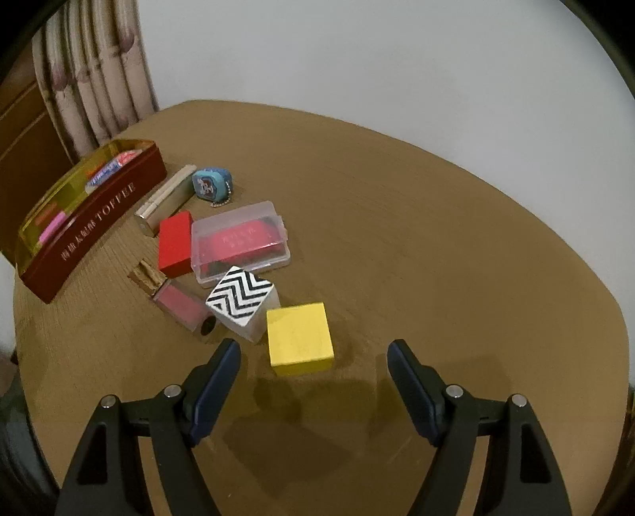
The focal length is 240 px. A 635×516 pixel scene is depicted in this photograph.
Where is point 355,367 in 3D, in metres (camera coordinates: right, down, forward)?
(0.028, 0.066, 0.150)

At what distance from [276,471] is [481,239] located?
11.09 inches

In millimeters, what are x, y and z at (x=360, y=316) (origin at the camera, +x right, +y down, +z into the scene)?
(35, 35, 171)

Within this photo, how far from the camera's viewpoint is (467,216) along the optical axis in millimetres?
241

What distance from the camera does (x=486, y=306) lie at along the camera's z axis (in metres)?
0.17

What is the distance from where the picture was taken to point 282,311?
0.447 feet

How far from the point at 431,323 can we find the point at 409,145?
293mm

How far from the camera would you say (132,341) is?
0.15 metres

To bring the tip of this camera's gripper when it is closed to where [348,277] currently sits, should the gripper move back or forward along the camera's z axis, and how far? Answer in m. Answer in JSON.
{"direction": "forward", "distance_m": 0.061}

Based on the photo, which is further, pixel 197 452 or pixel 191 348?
pixel 191 348

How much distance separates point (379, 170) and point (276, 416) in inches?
11.11

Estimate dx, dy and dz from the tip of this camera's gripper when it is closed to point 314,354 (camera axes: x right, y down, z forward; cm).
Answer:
(0.0, 0.9, -0.8)

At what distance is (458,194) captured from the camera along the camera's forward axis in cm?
26.4

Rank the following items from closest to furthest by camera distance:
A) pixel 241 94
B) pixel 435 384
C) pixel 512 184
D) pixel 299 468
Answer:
pixel 435 384 → pixel 299 468 → pixel 512 184 → pixel 241 94

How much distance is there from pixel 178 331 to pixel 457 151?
1.332ft

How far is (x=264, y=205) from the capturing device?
20.0 centimetres

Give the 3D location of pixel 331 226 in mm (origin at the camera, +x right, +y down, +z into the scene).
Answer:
(17, -38, 221)

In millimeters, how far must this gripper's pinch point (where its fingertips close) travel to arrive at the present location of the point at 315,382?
40

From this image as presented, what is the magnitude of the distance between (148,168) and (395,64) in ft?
1.21

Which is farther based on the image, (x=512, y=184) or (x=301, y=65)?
(x=301, y=65)

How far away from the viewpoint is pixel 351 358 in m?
0.15

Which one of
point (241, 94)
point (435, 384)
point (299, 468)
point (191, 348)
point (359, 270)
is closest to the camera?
point (435, 384)

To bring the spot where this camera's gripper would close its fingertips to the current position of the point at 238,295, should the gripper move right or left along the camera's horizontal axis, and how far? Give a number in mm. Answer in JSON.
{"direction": "left", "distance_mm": 45}

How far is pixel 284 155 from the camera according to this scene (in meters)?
0.29

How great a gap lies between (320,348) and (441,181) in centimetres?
27.5

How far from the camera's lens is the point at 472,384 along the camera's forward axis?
0.14 m

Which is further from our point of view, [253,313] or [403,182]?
[403,182]
